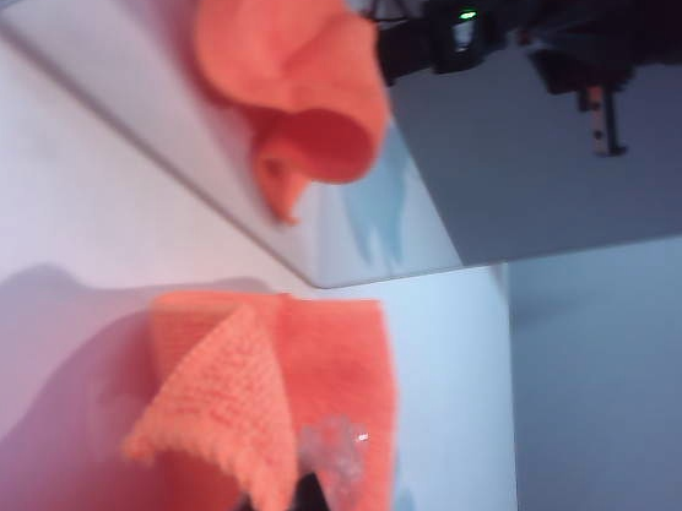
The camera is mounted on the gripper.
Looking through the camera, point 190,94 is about 20.7 centimeters away.
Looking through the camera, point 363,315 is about 20.2 centimeters away.
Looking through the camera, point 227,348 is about 12.7 centimeters away.
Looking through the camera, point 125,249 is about 17.1 centimeters away.
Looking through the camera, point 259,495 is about 8.5 centimeters away.
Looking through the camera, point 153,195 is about 18.4 centimeters away.
